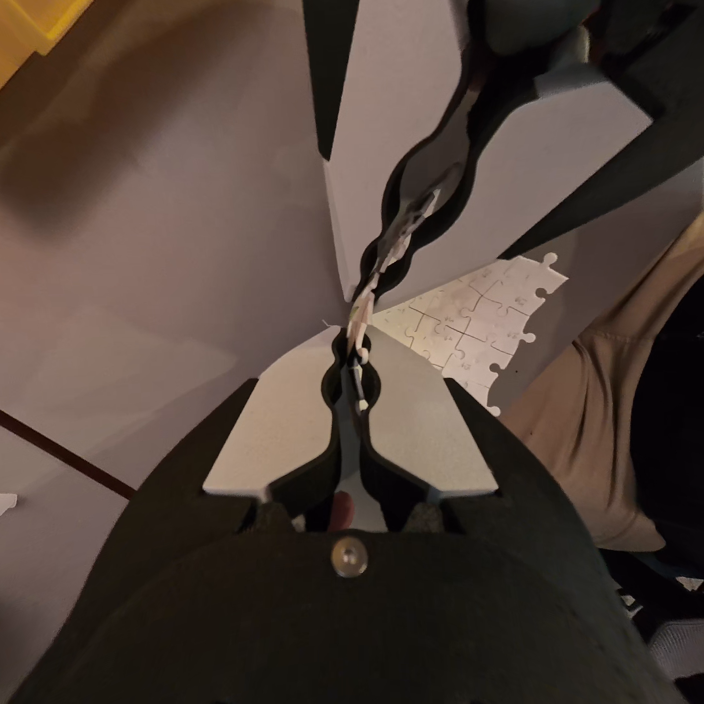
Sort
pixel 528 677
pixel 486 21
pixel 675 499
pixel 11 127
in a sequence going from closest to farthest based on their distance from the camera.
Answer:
pixel 528 677 < pixel 486 21 < pixel 11 127 < pixel 675 499

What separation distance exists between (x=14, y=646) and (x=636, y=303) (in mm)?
556

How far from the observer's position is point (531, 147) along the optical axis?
2.64 inches

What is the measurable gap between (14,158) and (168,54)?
2.76 inches

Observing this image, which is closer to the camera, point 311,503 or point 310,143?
point 311,503

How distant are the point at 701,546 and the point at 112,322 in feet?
1.678

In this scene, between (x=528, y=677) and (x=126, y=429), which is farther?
(x=126, y=429)

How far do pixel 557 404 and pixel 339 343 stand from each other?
30.3 cm

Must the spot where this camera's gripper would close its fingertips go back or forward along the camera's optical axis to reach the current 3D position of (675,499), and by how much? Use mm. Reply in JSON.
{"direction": "forward", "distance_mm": 134}

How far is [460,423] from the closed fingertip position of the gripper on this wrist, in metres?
0.076

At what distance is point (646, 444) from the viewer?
0.300 metres

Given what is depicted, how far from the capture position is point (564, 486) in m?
0.309

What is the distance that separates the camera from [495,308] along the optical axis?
178 millimetres

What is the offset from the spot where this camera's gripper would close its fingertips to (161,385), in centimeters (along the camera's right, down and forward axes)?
(-9.3, 2.6, 0.1)

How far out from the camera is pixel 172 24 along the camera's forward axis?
0.115 m

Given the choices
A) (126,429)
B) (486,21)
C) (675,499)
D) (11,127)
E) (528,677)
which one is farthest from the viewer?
(675,499)

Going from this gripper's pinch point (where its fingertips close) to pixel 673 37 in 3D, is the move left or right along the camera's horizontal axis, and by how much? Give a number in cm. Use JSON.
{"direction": "right", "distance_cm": 5.4}

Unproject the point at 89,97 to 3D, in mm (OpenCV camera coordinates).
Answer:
(-100, -97, 112)

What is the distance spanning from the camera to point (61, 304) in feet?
0.406

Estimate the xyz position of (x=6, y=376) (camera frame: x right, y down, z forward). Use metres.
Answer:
(-0.144, 0.010, 0.123)

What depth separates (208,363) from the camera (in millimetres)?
148

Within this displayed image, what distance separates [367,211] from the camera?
9.2cm

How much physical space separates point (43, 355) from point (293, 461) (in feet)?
0.435

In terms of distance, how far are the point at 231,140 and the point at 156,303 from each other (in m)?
0.080

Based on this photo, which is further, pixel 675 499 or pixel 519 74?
pixel 675 499

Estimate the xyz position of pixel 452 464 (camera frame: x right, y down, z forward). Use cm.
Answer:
(2.3, 2.6, 6.8)

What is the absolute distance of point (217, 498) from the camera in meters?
0.062
